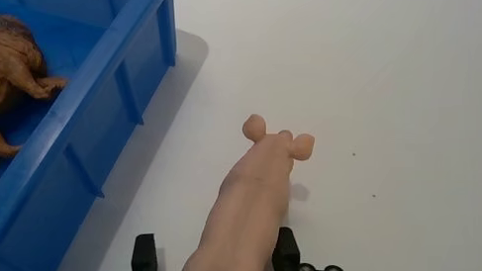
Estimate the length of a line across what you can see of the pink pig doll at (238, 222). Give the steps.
True size ≈ 2.6 cm
Opposite edges: (209, 213), (277, 234)
Size in the image = √((277 − 209)² + (234 − 213)²) = 71 px
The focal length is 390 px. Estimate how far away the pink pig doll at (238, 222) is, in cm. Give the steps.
Depth = focal length × true size ÷ size in the image = 390 × 2.6 ÷ 71 = 14.3 cm
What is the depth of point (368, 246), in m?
0.186
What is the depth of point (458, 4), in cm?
27.6
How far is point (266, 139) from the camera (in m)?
0.166
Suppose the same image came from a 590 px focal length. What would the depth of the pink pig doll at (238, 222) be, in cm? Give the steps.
Depth = focal length × true size ÷ size in the image = 590 × 2.6 ÷ 71 = 21.6 cm
